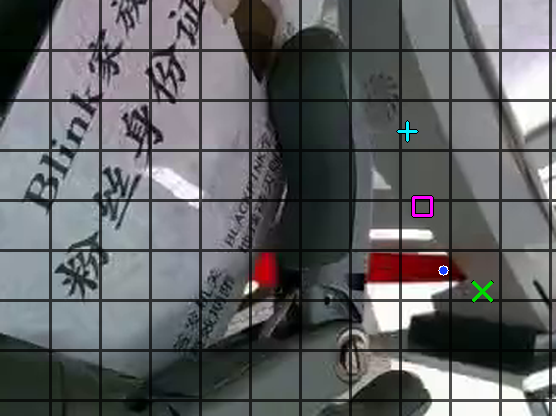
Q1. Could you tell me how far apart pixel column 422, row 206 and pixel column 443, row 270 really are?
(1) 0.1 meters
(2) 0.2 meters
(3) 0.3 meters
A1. 1

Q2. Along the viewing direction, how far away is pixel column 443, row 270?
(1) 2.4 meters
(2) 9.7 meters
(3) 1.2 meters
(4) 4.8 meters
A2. 3

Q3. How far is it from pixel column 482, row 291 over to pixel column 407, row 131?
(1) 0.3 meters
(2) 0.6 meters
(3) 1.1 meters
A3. 1

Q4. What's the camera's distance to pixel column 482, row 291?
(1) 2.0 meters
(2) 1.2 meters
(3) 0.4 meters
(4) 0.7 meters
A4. 2

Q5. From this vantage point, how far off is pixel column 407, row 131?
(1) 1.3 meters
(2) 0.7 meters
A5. 1

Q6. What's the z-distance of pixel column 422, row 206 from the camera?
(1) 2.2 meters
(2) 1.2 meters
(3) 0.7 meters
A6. 2

